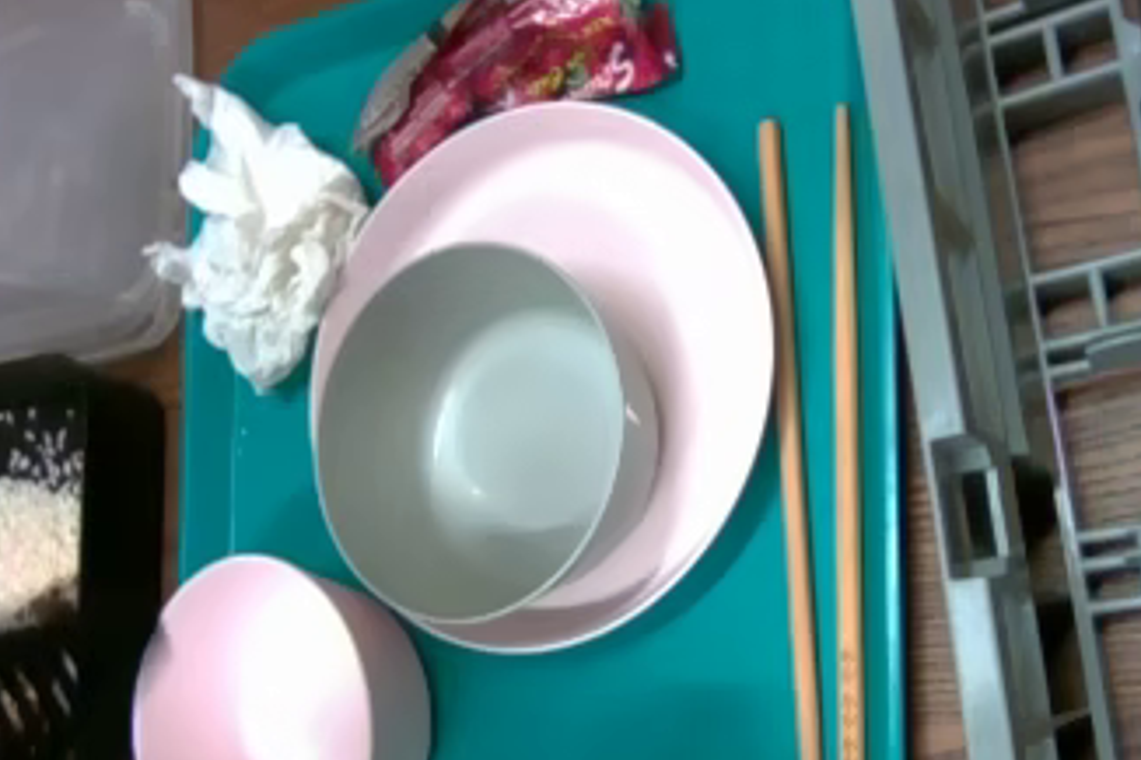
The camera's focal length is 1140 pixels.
In this photo, would you say the red wrapper is down or up from the deeper bowl near (488, 432)?
a) down
b) up
b)
Based on the photo, is the deeper bowl near (488, 432) too wide to grip with fingers that open to 5cm?
a) No
b) Yes
b)
